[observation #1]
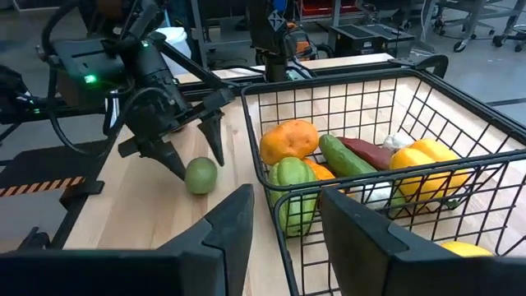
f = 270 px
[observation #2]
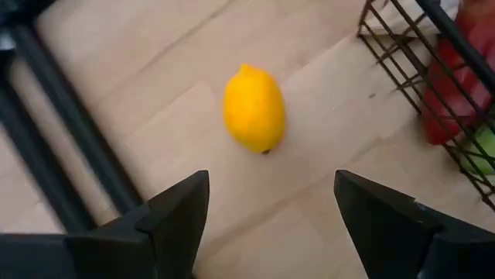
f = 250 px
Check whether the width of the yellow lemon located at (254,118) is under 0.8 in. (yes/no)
no
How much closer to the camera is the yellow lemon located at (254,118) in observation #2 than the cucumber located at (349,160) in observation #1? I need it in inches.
7.5 in
